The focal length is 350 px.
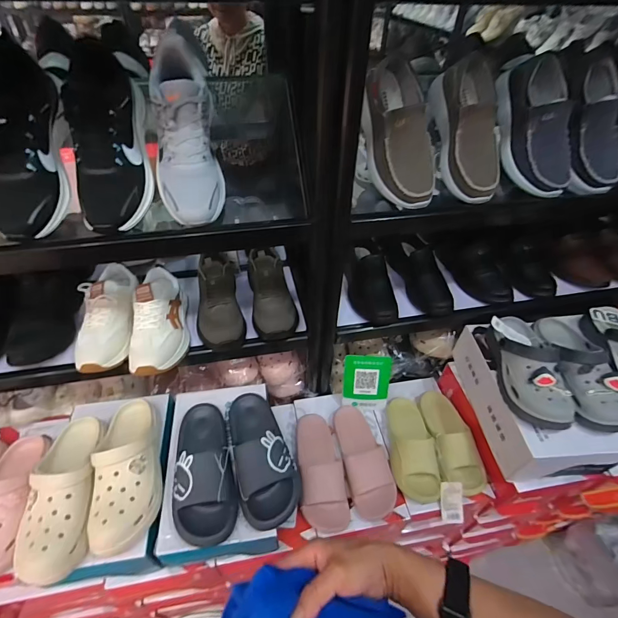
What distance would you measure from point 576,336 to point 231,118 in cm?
137.6

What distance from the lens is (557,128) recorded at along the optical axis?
63.9 cm

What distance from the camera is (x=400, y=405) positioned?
2.863ft

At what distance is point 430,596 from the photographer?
0.353m

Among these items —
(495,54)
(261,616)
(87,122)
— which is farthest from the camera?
(495,54)

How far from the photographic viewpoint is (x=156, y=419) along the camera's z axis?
71.7 cm

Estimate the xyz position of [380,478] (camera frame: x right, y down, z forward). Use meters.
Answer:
(0.154, 0.364, 0.756)

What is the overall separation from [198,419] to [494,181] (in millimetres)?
730

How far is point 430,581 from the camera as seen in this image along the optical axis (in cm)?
36.0

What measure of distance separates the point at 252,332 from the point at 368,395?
1.129ft

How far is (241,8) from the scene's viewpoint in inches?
48.53

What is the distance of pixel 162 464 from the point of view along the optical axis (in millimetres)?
683

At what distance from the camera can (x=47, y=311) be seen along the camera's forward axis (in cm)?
72.1

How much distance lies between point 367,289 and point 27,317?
71.6 cm

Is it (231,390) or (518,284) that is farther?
(518,284)

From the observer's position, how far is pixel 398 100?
0.631m

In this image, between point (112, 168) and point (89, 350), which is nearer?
point (112, 168)

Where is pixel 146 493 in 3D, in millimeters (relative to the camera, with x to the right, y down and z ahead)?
(-283, 321, 606)

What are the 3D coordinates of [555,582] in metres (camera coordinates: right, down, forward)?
(0.772, 0.857, 1.113)

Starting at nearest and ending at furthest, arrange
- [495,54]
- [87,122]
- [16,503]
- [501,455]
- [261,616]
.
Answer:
[261,616], [87,122], [16,503], [501,455], [495,54]

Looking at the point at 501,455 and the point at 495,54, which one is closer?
the point at 501,455

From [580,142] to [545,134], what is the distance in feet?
0.259

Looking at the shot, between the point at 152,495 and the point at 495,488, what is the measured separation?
2.300 feet
